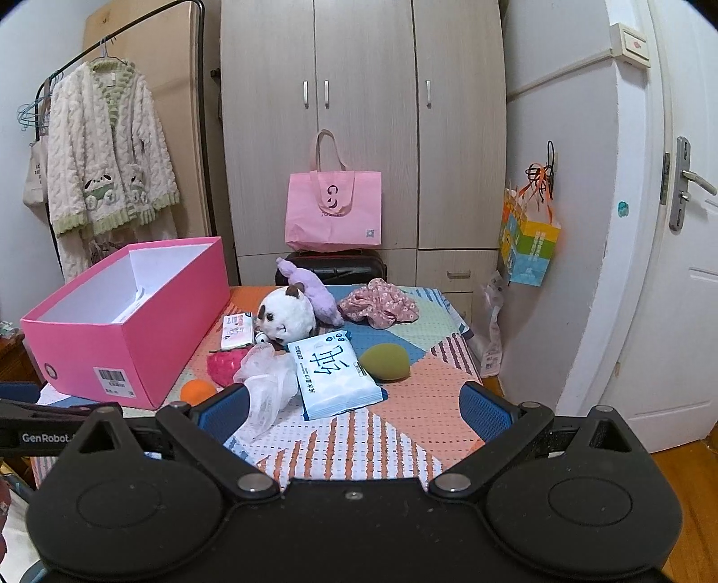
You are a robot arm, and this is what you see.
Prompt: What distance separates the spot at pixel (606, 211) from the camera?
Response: 56.0 cm

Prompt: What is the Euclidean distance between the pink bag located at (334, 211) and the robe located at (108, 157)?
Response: 83.2 cm

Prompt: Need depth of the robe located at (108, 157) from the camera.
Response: 81.8 cm

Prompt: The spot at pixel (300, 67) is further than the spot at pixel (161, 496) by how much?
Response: 88.6 cm

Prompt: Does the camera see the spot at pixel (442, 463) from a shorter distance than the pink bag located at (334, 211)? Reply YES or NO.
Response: YES

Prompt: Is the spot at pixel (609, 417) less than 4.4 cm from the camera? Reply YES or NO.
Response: NO

